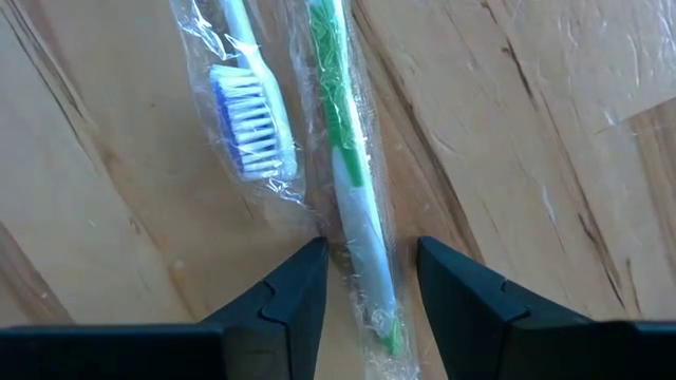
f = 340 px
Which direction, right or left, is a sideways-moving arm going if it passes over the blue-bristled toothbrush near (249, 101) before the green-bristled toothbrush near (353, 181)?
right

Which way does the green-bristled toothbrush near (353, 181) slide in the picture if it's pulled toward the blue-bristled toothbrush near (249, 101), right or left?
left

